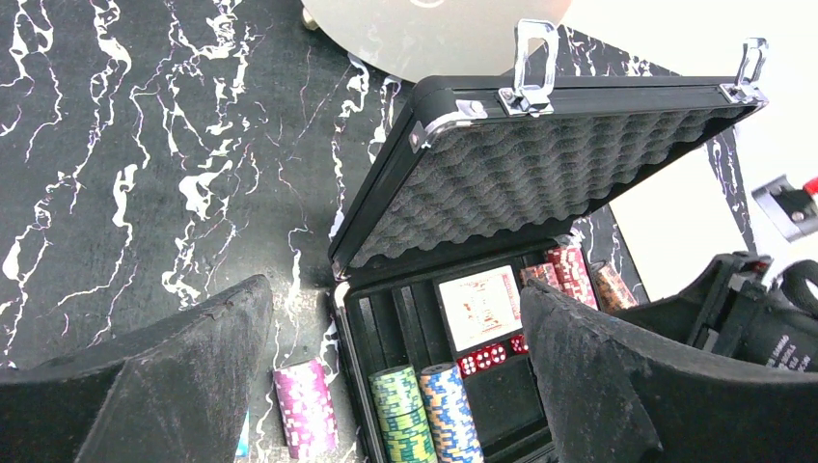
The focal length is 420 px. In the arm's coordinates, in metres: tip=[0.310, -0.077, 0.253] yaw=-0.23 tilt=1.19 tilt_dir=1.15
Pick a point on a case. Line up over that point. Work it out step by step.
Case: at (509, 154)
Spot straight below the gripper: (281, 324)
Offset right in the image ≈ 0.105 m
Offset up in the image ≈ 0.100 m
Image right, in the arm's axes = (cos(yaw), sin(yaw)) = (cos(-0.23), sin(-0.23)) = (0.974, -0.228)
Image up, in the arm's axes = (-sin(yaw), cos(yaw)) = (0.228, 0.974)
Move = offset right × image right + offset up × image up = 0.105 × (0.974, -0.228) + 0.100 × (0.228, 0.974) = (0.125, 0.073) m
New position = tip + move = (0.310, -0.077) + (0.125, 0.073) = (0.435, -0.004) m
Distance to move = √(0.125² + 0.073²) = 0.145 m
Already lined up (within 0.02 m)? 0.145 ≥ 0.02, so no
